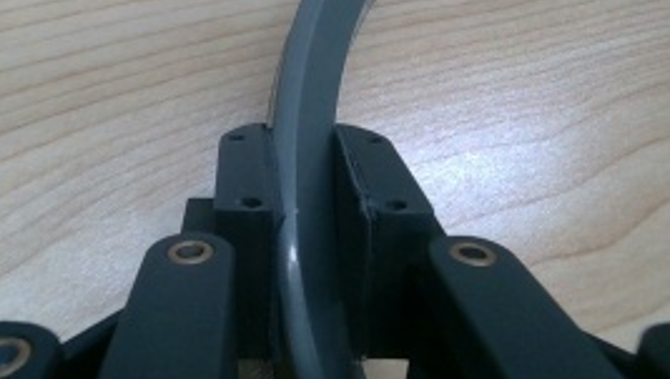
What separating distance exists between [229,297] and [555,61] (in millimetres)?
113

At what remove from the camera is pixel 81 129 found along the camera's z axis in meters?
0.11

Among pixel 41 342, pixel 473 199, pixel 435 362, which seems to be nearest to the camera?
pixel 41 342

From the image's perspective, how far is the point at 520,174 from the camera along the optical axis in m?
0.13

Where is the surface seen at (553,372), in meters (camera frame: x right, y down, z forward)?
(0.022, 0.019, 0.059)

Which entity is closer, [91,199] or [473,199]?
[91,199]

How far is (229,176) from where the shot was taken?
8.5 centimetres

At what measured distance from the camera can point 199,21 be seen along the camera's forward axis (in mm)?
125

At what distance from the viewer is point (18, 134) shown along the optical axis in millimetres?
105

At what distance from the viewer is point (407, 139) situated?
0.13 m

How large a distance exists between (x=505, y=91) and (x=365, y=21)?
3.8 cm

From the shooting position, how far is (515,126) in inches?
5.28

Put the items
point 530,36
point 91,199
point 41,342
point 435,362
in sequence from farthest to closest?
point 530,36, point 91,199, point 435,362, point 41,342

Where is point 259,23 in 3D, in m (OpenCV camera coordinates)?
(-0.018, -0.039, 0.128)

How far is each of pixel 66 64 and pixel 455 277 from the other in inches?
3.66

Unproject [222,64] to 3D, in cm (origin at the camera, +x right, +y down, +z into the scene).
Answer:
(-2.6, -2.9, 12.2)

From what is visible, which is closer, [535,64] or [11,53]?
[11,53]

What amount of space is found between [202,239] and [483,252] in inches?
1.55

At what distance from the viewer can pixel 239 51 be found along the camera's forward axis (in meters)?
0.12

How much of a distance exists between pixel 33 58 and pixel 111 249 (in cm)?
4.7

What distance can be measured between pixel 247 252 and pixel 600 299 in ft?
0.27

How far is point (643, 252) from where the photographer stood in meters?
0.13
